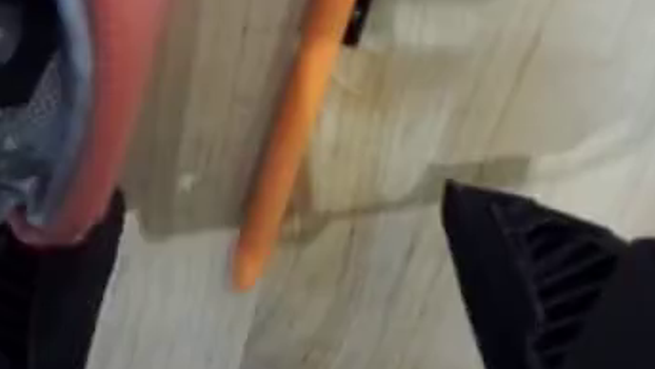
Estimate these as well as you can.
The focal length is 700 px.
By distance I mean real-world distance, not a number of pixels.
| straight-line distance point column 233, row 12 to point column 301, row 162 | 2.0 in |
| depth at point column 351, row 153 | 8.5 in |
| camera range to point column 233, row 12 | 7.4 in |
